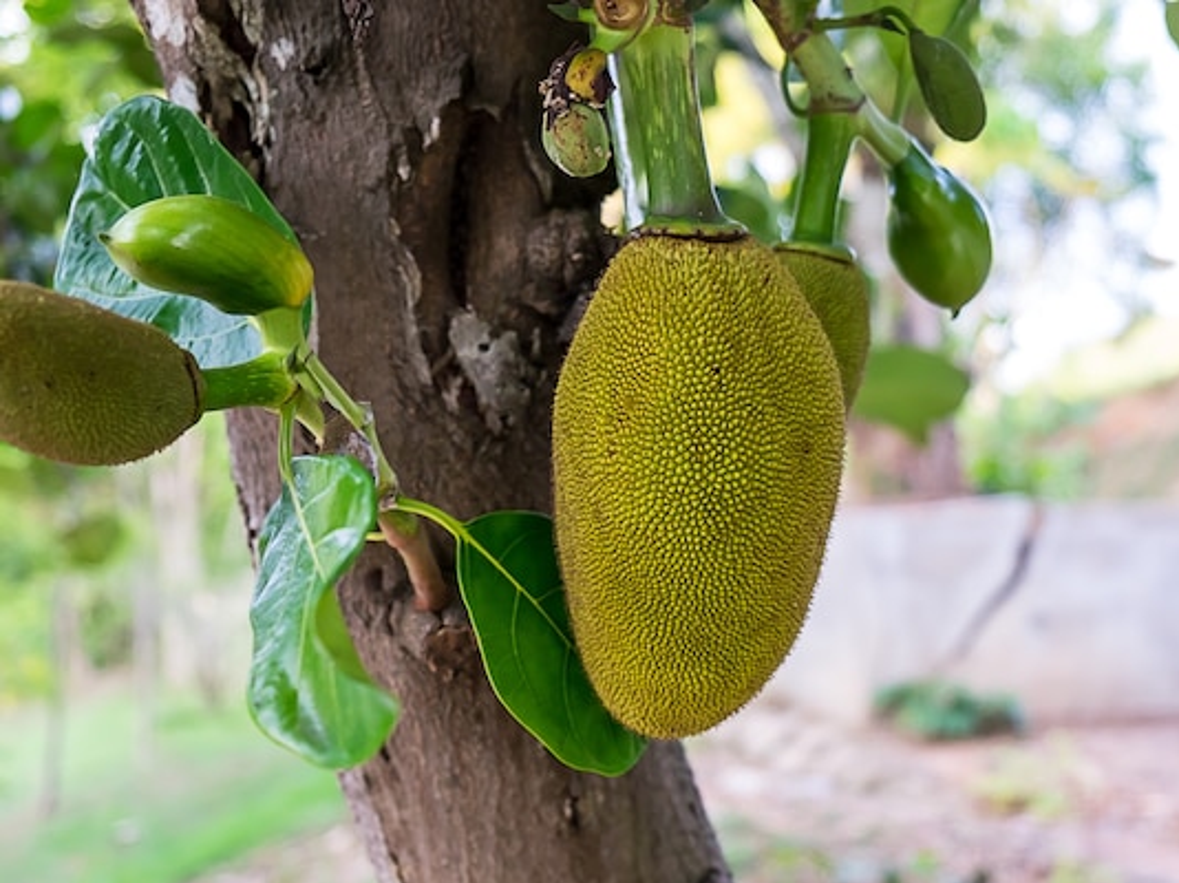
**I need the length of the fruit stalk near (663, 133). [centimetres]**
Estimated 10.4 centimeters.

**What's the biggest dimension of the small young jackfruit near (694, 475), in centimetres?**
Best guess, 24.4 centimeters.

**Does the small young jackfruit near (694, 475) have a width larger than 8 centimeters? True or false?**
True.

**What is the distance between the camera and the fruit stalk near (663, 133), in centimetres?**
I'd say 99.2 centimeters.

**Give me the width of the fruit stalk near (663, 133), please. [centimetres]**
Around 4.4 centimeters across.

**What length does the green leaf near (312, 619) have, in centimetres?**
Looks like 13.2 centimeters.

